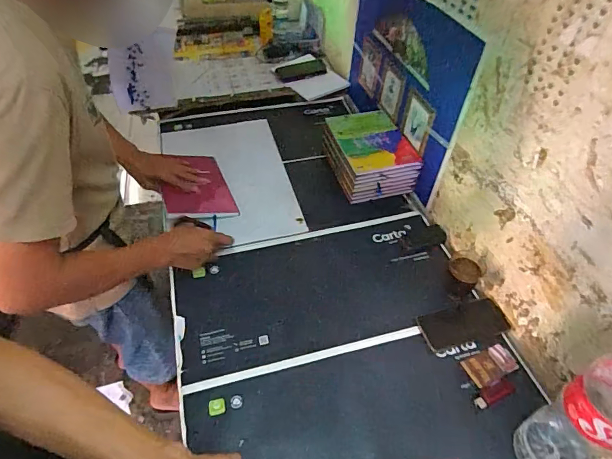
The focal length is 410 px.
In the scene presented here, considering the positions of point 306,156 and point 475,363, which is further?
point 306,156

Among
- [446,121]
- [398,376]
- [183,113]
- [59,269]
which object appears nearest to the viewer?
[59,269]

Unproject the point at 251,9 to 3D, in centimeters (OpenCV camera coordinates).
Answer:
(-23.4, -95.0, 169.8)

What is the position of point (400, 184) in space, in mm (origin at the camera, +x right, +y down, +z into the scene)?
(247, -118, 1063)

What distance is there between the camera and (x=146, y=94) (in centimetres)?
122.8

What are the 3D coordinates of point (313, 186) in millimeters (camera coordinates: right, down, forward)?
(21, -127, 1179)

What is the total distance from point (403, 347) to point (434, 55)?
0.642m

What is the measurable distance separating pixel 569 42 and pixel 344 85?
0.885m

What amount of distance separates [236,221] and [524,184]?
62.4 centimetres

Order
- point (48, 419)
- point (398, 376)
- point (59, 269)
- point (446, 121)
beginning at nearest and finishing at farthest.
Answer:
point (48, 419) → point (59, 269) → point (398, 376) → point (446, 121)

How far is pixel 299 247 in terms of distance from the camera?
3.139 ft

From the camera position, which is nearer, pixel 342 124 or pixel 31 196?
pixel 31 196

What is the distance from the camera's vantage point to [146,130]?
134.8cm

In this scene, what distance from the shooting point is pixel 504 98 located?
739 millimetres

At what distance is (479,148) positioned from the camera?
0.825 metres

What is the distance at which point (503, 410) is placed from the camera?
2.330ft

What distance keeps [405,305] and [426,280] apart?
87 mm

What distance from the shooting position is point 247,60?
5.148ft

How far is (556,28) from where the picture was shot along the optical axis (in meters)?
0.607

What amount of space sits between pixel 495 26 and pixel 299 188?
0.636 metres

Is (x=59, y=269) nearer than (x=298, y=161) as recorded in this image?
Yes

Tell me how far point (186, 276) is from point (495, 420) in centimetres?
64.0

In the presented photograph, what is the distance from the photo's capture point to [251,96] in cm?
138.5
